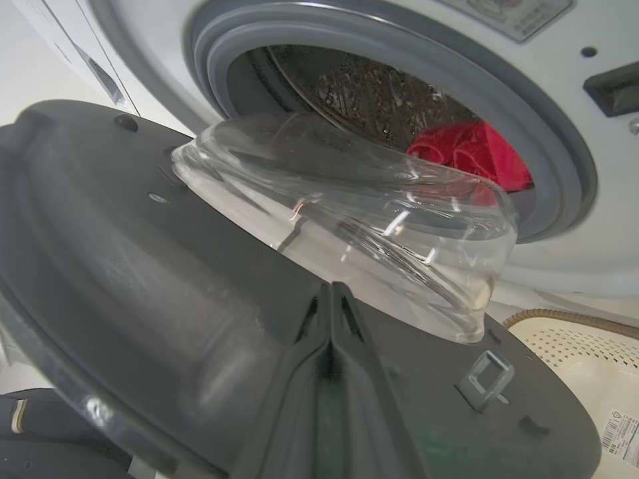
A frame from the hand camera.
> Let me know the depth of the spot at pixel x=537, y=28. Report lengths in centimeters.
10.9cm
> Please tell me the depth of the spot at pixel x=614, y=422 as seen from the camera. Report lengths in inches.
16.7in
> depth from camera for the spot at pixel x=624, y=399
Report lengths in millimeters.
428mm
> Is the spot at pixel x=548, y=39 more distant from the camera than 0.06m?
Yes
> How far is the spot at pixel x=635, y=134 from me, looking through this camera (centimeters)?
13.0cm
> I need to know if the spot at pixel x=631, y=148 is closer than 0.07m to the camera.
No
